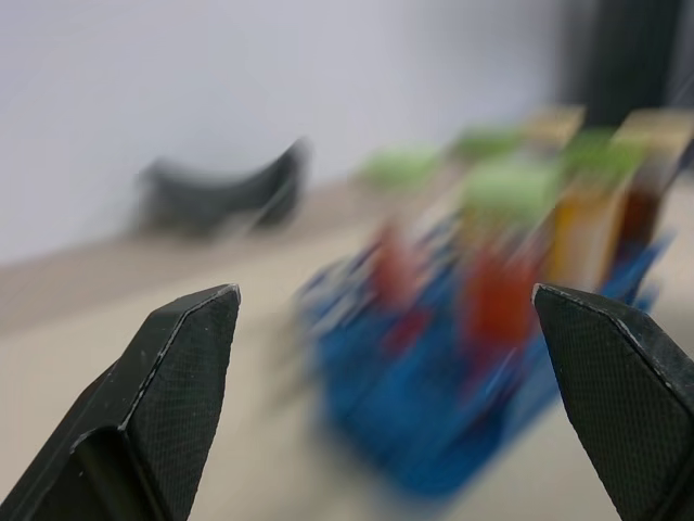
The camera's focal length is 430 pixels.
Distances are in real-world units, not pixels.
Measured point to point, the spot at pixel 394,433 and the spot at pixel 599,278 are 13.9 cm apart.
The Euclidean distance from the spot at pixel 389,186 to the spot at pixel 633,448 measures 15.7 cm.
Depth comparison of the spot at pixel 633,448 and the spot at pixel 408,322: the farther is the spot at pixel 408,322.
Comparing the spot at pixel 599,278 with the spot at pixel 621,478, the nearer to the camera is the spot at pixel 621,478.
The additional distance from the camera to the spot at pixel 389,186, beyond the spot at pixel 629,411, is 14.0 cm.
